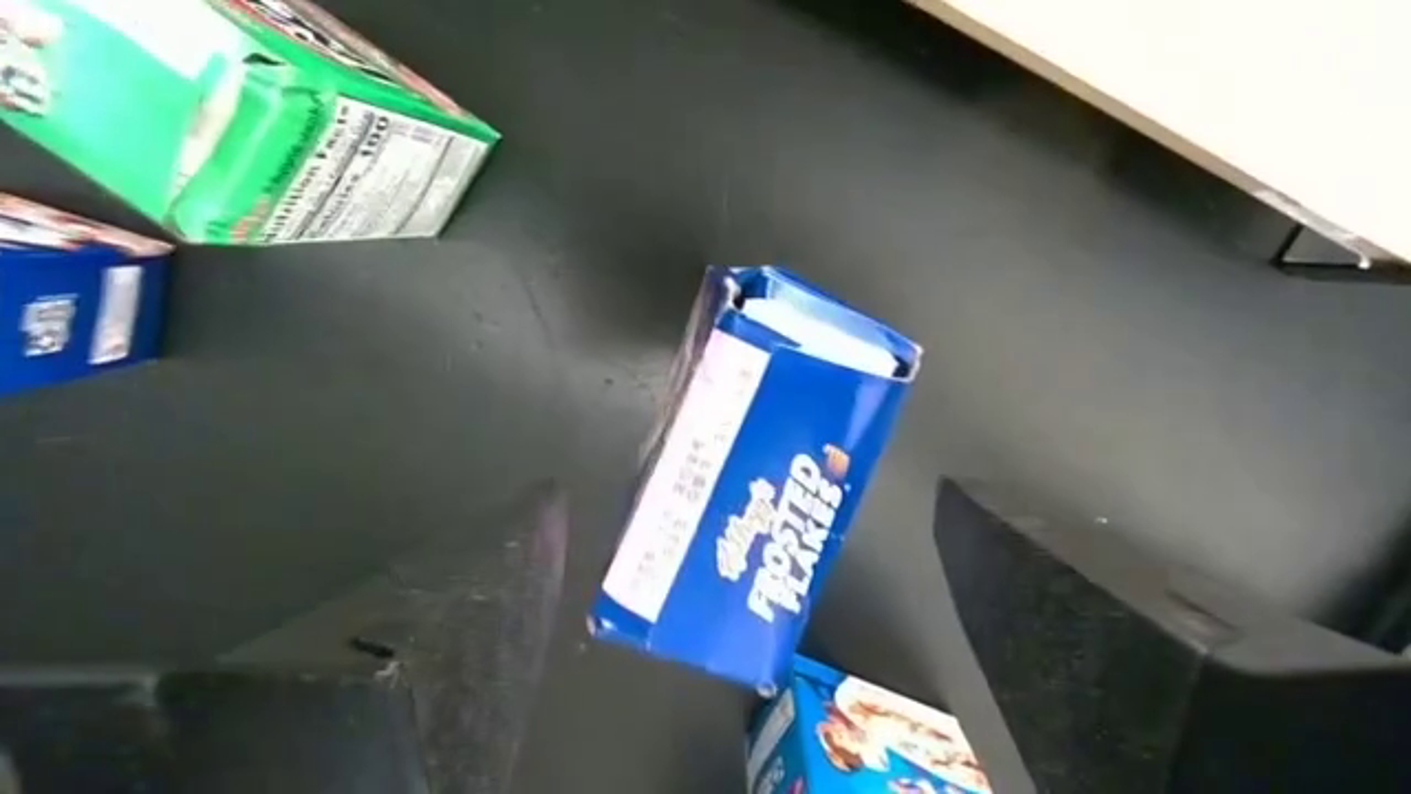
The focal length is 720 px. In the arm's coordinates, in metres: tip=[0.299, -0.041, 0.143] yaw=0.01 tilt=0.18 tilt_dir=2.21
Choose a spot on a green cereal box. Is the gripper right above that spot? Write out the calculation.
Green cereal box: pixel (232, 111)
Spot straight below the gripper: (772, 494)
Gap right in the image: about -0.093 m
Gap up in the image: about 0.063 m
Image right, in the arm's axes = (cos(yaw), sin(yaw)) = (cos(0.01), sin(0.01)) = (1.000, 0.010)
Image up, in the arm's axes = (-sin(yaw), cos(yaw)) = (-0.010, 1.000)
Move = gap right * image right + gap up * image up = -0.093 * (1.000, 0.010) + 0.063 * (-0.010, 1.000) = (-0.094, 0.062) m
Target = tip + move = (0.299, -0.041) + (-0.094, 0.062) = (0.205, 0.021) m
Length of the move = sqrt((-0.094)^2 + 0.062^2) = 0.113 m
Lined up (within 0.02 m)? 0.113 >= 0.02, so no
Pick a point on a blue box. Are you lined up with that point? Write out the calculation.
Blue box: pixel (845, 737)
Spot straight below the gripper: (772, 494)
Gap right in the image: about 0.026 m
Gap up in the image: about -0.120 m
Image right, in the arm's axes = (cos(yaw), sin(yaw)) = (cos(0.01), sin(0.01)) = (1.000, 0.010)
Image up, in the arm's axes = (-sin(yaw), cos(yaw)) = (-0.010, 1.000)
Move = gap right * image right + gap up * image up = 0.026 * (1.000, 0.010) + (-0.120) * (-0.010, 1.000) = (0.027, -0.120) m
Target = tip + move = (0.299, -0.041) + (0.027, -0.120) = (0.326, -0.161) m
Length of the move = sqrt(0.027^2 + (-0.120)^2) = 0.123 m
Lined up (within 0.02 m)? 0.123 >= 0.02, so no
